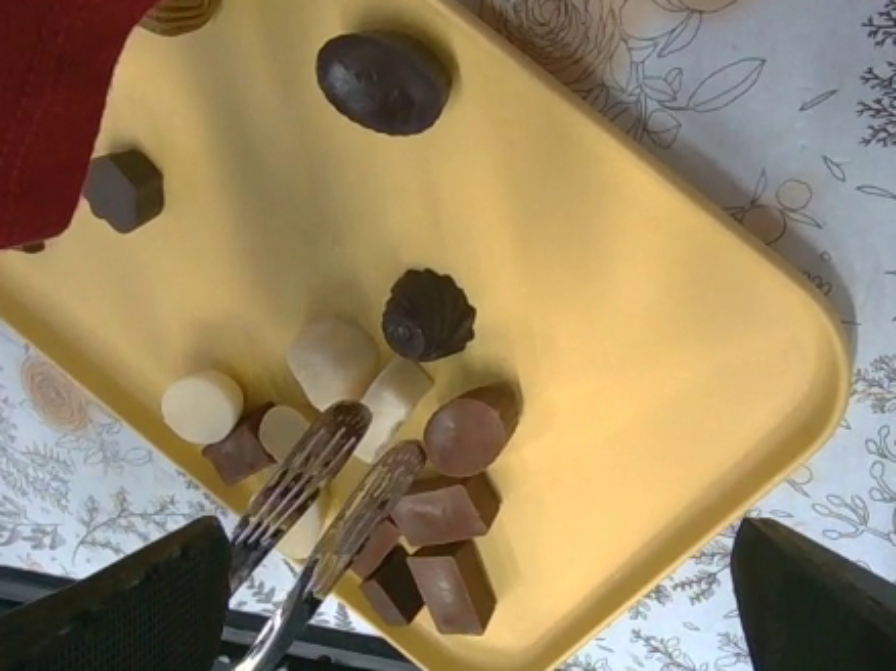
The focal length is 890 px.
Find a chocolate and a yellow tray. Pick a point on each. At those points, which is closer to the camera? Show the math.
Chocolate: at (381, 72), depth ≈ 23.0 cm
Yellow tray: at (657, 334), depth ≈ 25.5 cm
Compare the depths: 23.0 < 25.5
Closer: chocolate
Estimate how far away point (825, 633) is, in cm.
11.0
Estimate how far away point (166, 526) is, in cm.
41.4
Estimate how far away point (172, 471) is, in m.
0.39
